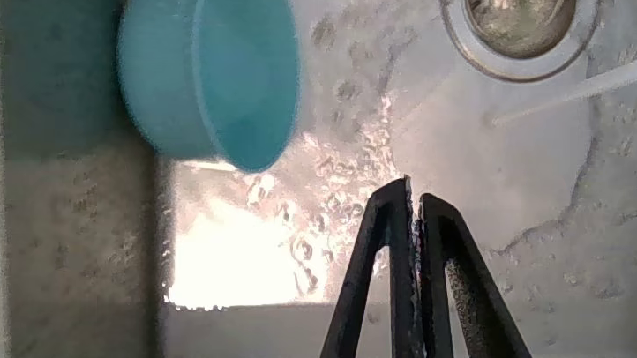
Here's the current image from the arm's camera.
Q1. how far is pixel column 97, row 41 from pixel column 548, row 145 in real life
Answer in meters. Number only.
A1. 0.252

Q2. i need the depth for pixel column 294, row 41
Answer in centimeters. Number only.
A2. 31.5

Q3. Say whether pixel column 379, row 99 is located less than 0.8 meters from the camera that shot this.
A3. Yes

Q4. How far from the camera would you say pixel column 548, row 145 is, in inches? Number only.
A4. 13.5

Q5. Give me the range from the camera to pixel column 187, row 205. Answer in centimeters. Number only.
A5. 32.1

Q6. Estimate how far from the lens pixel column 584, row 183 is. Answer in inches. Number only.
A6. 13.5

